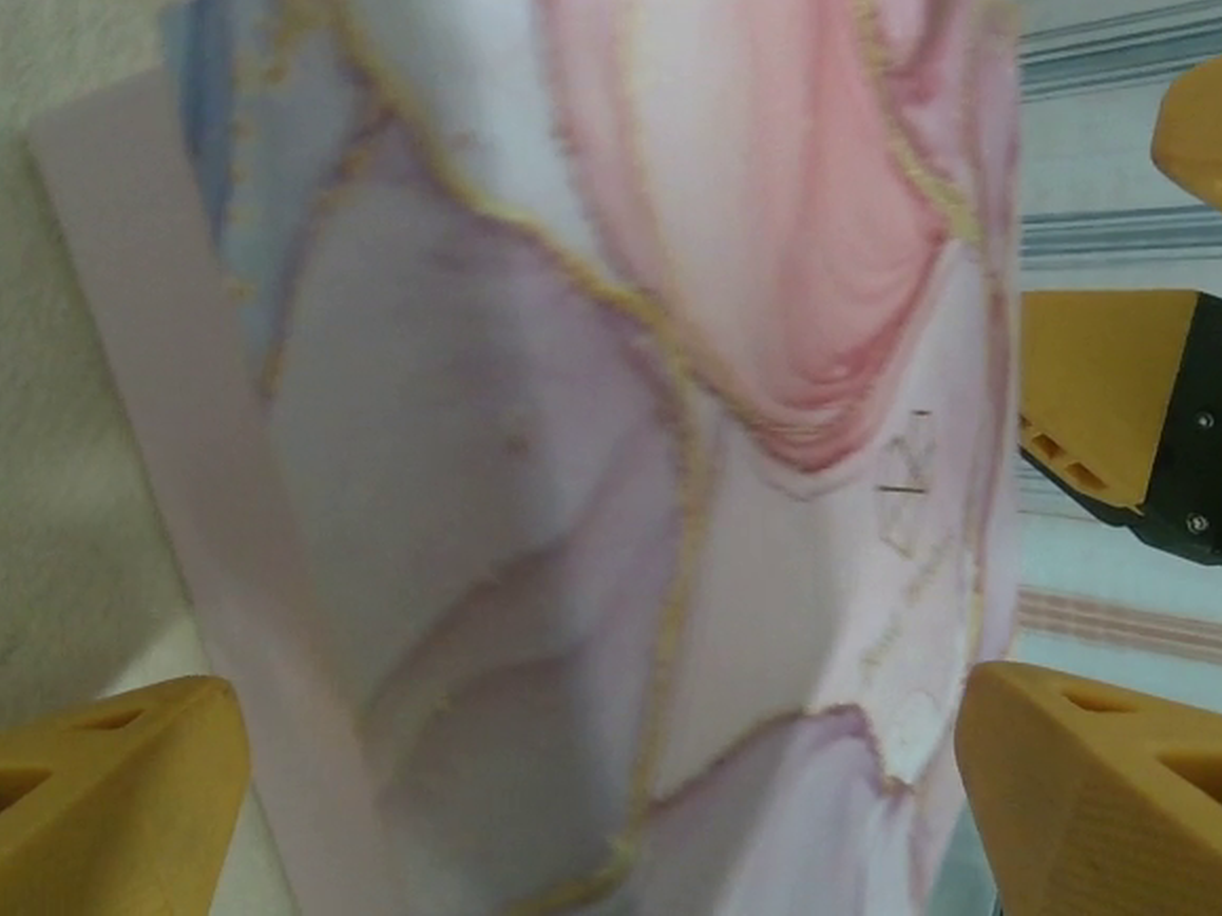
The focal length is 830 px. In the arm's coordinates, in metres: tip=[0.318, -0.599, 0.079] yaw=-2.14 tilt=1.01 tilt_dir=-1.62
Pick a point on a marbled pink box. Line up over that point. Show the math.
Marbled pink box: pixel (606, 235)
Going straight down, the gripper lands at: (593, 704)
Error right in the picture ≈ -0.028 m
Error up in the picture ≈ 0.047 m
Picture right, in the arm's axes = (cos(yaw), sin(yaw)) = (cos(-2.14), sin(-2.14)) = (-0.539, -0.842)
Picture up, in the arm's axes = (-sin(yaw), cos(yaw)) = (0.842, -0.539)
Move = error right × picture right + error up × picture up = -0.028 × (-0.539, -0.842) + 0.047 × (0.842, -0.539) = (0.055, -0.002) m
New position = tip + move = (0.318, -0.599) + (0.055, -0.002) = (0.373, -0.601) m
Length of the move = √(0.055² + (-0.002)²) = 0.055 m
Already lined up (within 0.02 m)? 0.055 ≥ 0.02, so no
